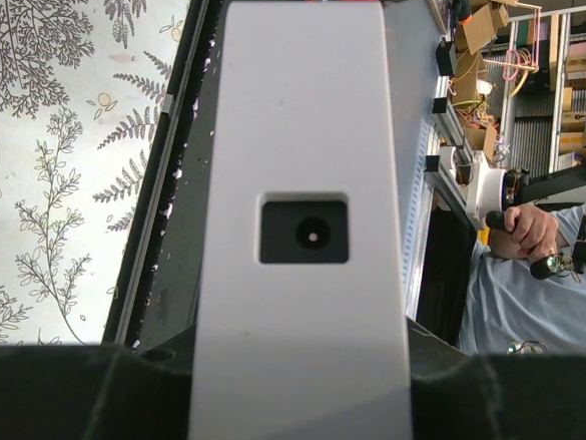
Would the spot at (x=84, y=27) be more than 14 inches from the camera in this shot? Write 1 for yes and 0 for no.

0

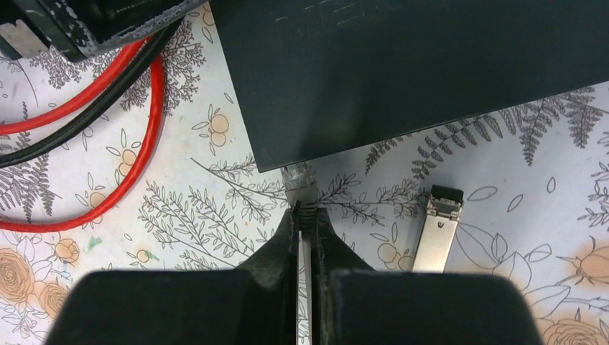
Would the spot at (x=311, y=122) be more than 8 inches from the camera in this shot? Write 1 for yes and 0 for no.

0

